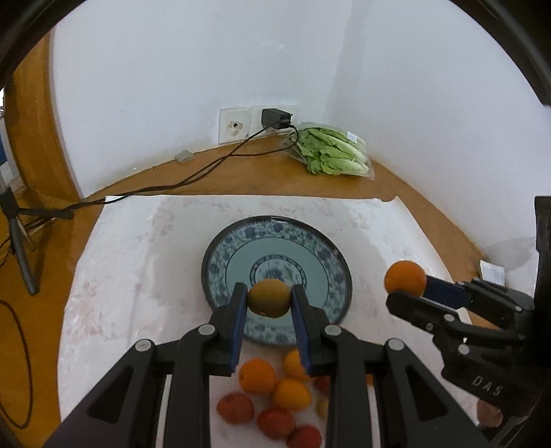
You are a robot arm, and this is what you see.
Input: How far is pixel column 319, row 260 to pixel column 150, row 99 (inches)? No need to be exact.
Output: Approx. 16 in
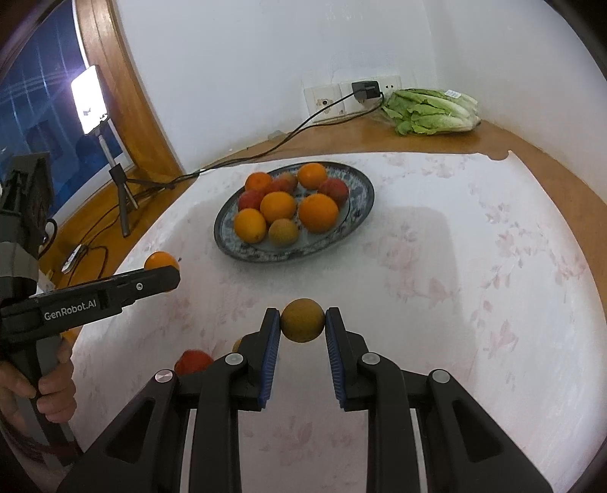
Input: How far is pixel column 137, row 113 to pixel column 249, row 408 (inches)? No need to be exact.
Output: Approx. 22 in
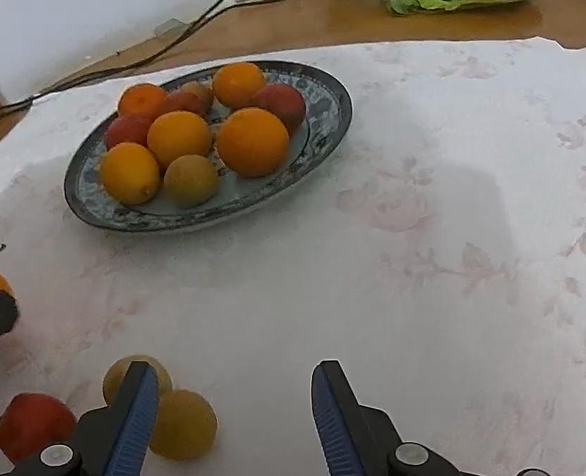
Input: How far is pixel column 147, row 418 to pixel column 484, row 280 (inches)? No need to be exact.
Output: Approx. 5 in
